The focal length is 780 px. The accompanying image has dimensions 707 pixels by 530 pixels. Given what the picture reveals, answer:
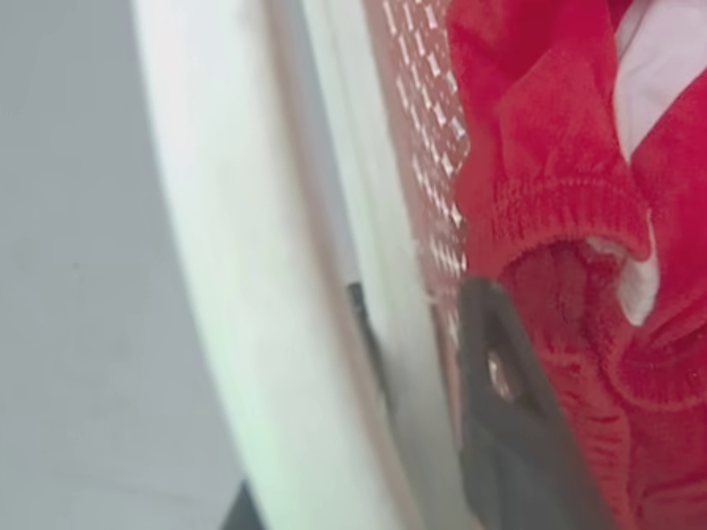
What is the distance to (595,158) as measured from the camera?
0.169 m

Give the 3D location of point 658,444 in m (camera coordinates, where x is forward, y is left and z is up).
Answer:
(0.186, -0.076, -0.045)

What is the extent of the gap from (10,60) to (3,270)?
68 millimetres

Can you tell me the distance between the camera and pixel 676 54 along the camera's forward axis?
0.186 meters

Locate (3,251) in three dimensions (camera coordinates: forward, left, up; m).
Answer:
(0.260, 0.111, 0.005)

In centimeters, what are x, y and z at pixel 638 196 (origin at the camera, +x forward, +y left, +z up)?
(16.7, -6.4, 1.6)

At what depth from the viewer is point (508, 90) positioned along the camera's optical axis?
0.604 ft

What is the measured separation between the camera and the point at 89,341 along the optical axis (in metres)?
0.253

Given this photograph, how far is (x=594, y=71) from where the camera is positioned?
17.9 cm

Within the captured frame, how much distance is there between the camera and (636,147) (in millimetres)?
190

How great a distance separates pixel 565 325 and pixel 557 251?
1.8 centimetres

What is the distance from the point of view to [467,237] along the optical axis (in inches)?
6.80

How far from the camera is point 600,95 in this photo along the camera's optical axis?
17.7 cm

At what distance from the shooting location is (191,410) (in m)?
0.245
